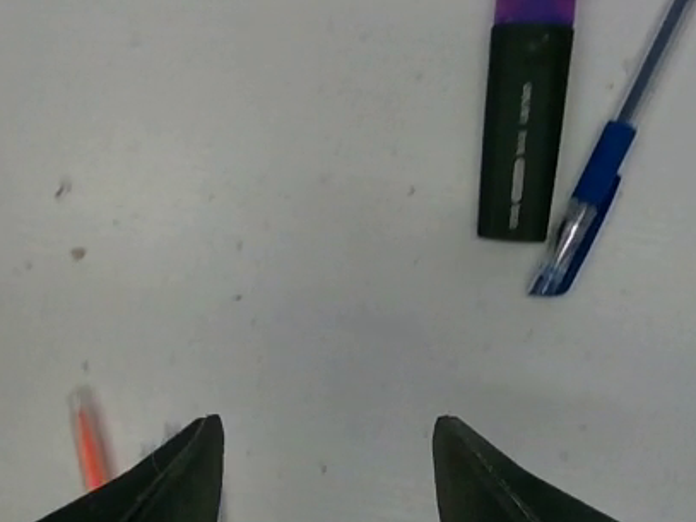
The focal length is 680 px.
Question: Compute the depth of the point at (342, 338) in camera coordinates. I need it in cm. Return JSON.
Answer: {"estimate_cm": 25.4}

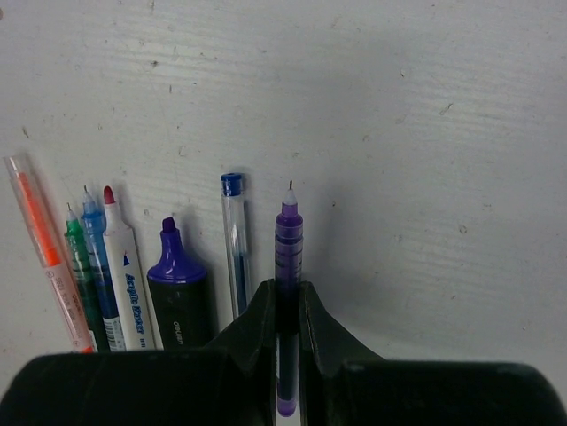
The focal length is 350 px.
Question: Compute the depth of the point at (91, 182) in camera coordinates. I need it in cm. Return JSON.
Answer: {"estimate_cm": 15.7}

